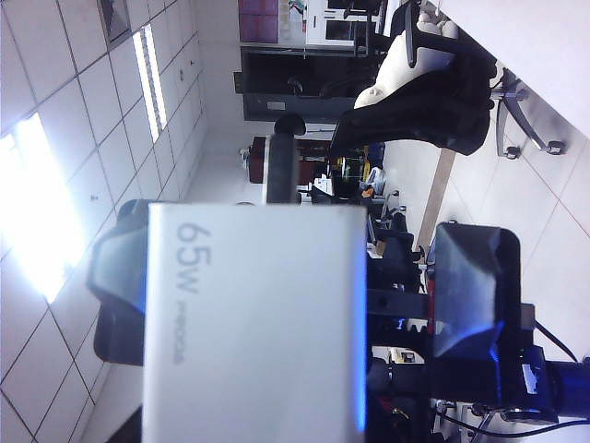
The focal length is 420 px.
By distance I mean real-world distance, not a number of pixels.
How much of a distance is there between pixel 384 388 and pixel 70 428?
3365mm

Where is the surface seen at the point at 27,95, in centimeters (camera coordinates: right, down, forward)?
(-155.1, -70.8, 238.6)

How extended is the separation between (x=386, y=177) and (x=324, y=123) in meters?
1.165

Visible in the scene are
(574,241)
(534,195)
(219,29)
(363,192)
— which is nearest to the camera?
(574,241)

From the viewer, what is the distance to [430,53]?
157.0 centimetres

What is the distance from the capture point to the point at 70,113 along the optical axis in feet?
9.116

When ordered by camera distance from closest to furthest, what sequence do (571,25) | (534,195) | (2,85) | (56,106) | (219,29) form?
(571,25)
(534,195)
(2,85)
(56,106)
(219,29)

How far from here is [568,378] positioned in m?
0.453

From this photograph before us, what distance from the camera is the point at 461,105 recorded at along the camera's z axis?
5.299ft

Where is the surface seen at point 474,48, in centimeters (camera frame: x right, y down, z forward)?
(64.7, -63.9, 156.8)

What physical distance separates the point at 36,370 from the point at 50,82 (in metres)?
1.783

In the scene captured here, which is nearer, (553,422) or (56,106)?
(553,422)

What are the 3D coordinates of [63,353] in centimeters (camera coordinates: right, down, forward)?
(-162.2, 90.7, 288.0)

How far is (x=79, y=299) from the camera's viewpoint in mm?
3023

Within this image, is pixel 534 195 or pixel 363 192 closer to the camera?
pixel 534 195

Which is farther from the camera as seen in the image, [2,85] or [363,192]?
[363,192]

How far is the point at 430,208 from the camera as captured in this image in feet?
9.841

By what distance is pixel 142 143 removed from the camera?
3810 millimetres

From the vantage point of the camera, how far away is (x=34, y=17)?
2407 millimetres

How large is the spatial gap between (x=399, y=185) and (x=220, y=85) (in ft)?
8.856

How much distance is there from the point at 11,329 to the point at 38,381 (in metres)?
0.477

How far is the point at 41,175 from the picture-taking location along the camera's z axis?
8.351 feet

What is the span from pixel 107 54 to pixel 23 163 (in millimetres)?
1229
